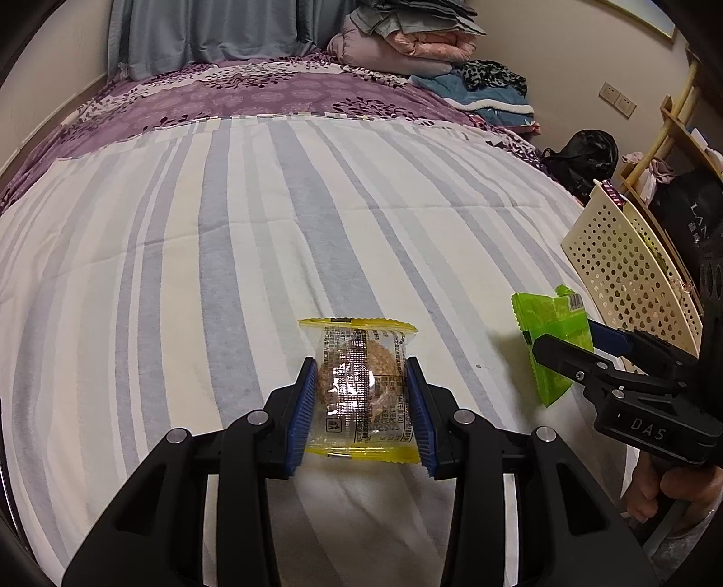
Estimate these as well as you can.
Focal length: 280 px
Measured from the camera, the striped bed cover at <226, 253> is 7.4 inches away.
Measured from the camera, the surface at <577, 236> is 10.3 inches away.
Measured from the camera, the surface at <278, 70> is 31.2 inches away.
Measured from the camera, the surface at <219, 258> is 7.3 inches away.
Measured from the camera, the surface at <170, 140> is 11.9 inches away.
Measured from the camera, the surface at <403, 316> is 7.3 inches away.
